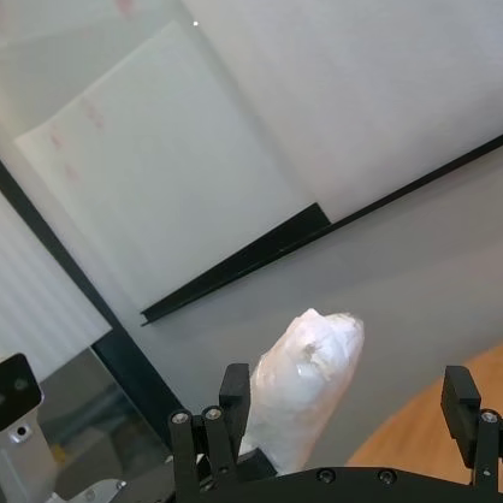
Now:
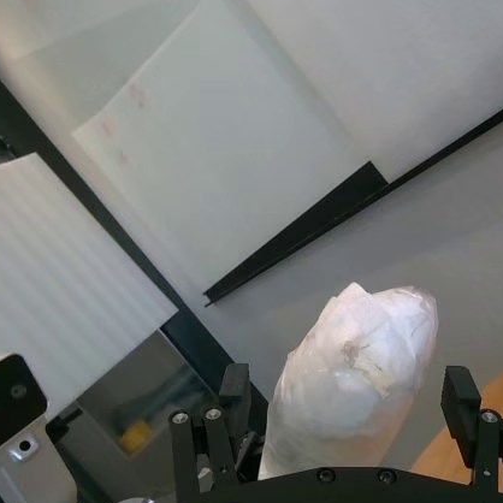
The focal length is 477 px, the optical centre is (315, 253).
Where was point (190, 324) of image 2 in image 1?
[123, 343]
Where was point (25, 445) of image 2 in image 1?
[22, 431]
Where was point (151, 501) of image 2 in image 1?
[123, 482]
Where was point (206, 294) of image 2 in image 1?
[143, 313]
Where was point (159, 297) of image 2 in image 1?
[93, 314]
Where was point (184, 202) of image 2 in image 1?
[132, 222]
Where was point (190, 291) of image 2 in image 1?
[127, 310]
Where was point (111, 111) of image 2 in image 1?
[64, 127]
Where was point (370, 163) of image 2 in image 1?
[316, 204]
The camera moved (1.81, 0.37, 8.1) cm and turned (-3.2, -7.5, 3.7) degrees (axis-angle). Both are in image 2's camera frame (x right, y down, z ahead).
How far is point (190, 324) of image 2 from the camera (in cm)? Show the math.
Match in image 1: (123, 343)
Lens distortion: small
Corrected for the turn = (123, 343) rotated by (3.2, 7.5, -3.7) degrees = (199, 322)
Parallax in x = 199 − 190 = 9 px, too small to triangulate
Depth ≈ 234.5 cm
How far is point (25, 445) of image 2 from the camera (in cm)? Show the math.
Match in image 1: (22, 431)
Lens distortion: small
Corrected for the turn = (22, 431) rotated by (3.2, 7.5, -3.7) degrees = (116, 406)
Parallax in x = 116 − 25 = 91 px
Pixels from centre = 116 − 315 = -199 px
Depth = (focal length × move right − pixels from centre × move ahead) ÷ parallax = (477 × 1.81 − (-199) × 8.1) ÷ 91 = (863.37 − (-1611.9)) ÷ 91 = 2475.27 ÷ 91 = 27.2 cm
